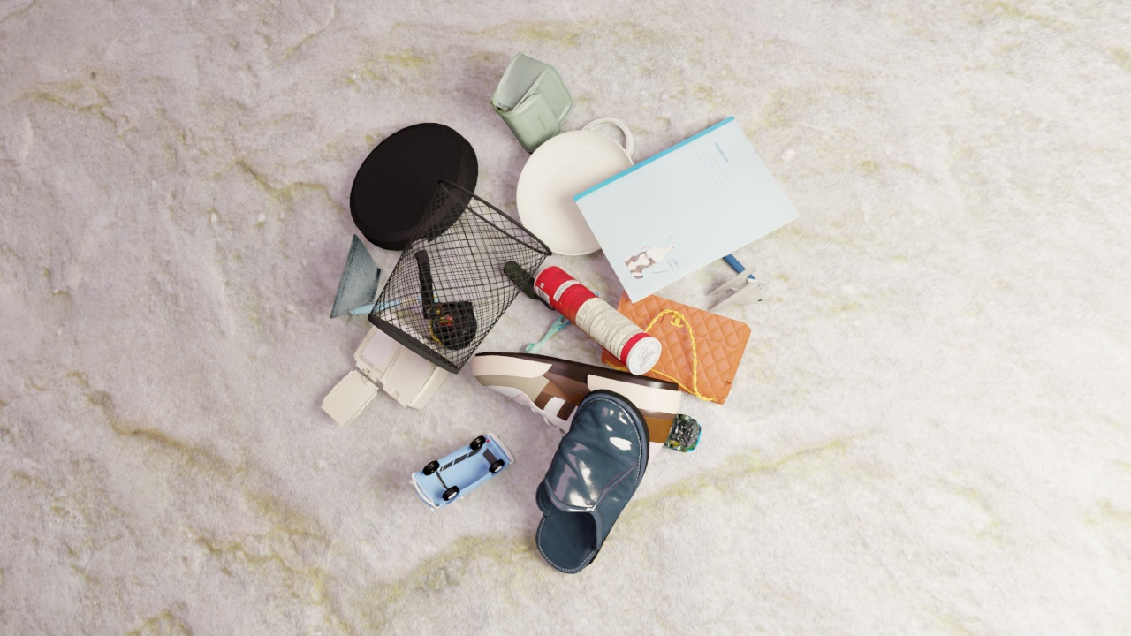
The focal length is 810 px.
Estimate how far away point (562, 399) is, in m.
0.999
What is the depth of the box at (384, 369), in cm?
121.5
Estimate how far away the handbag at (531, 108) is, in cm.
120.4
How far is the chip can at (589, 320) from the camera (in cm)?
107.4
